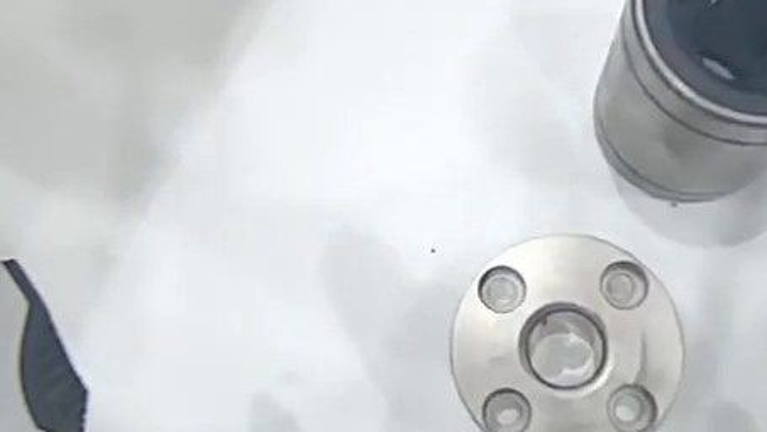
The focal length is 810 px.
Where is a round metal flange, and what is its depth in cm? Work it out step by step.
Position in the image: (569, 348)
Endpoints: (452, 350), (683, 350)
Apparent size = 683 - 452 = 231 px
Physical size ≈ 6.0 cm
Distance from the camera = focal length · physical size / apparent size = 810 · 6.0 / 231 = 21.0 cm
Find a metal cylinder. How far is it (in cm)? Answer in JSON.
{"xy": [749, 39], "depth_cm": 18.5}
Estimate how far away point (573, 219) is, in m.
0.22
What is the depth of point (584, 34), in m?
0.23
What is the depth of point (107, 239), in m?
0.23
